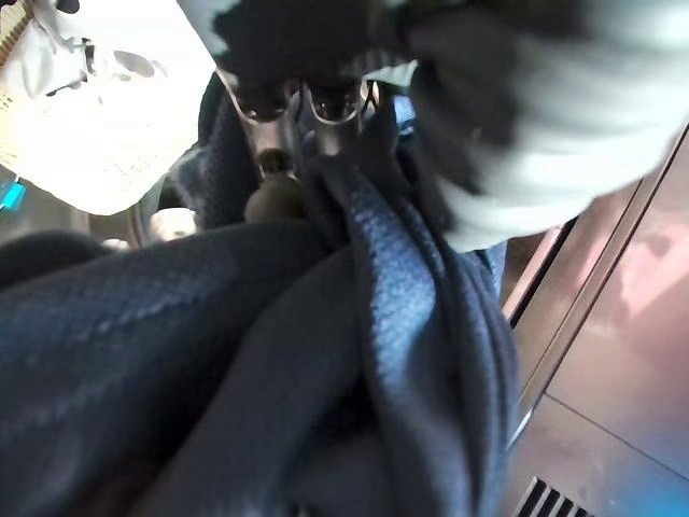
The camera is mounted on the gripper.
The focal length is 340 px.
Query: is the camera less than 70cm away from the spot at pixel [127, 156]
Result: Yes.
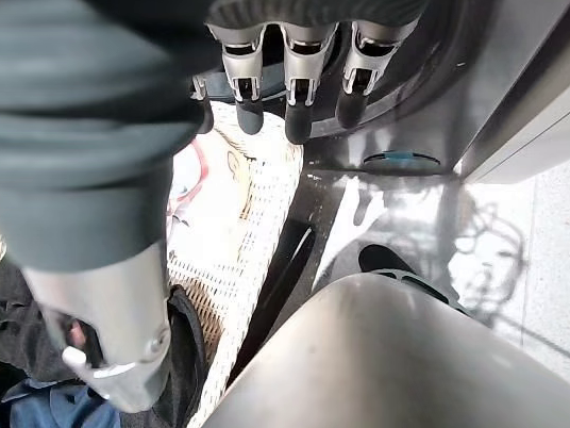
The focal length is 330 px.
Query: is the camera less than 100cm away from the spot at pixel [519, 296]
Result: Yes.
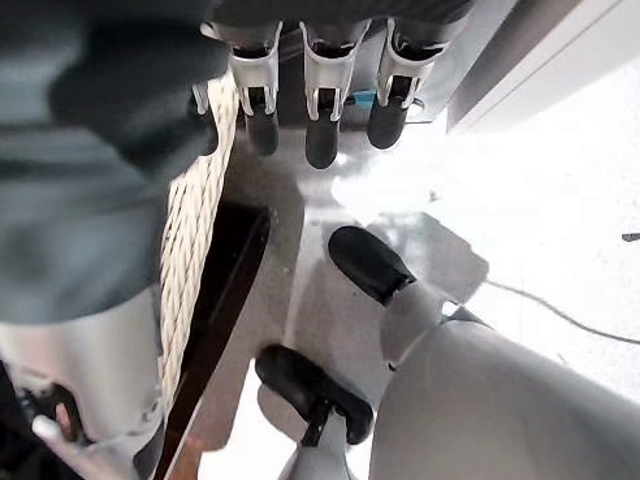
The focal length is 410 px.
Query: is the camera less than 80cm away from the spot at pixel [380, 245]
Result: Yes.
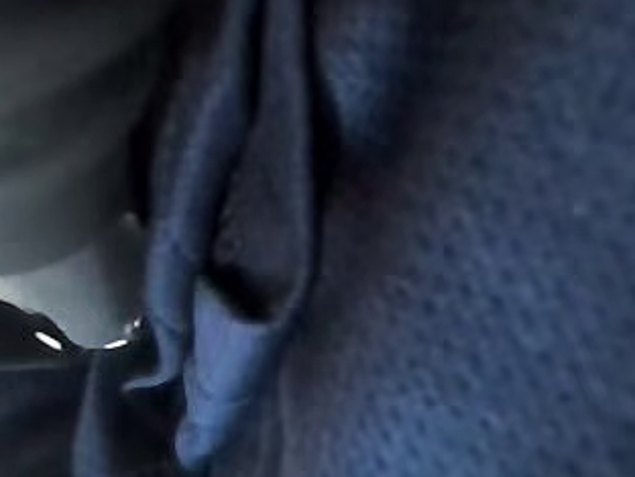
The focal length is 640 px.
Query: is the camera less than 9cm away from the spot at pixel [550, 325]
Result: Yes.
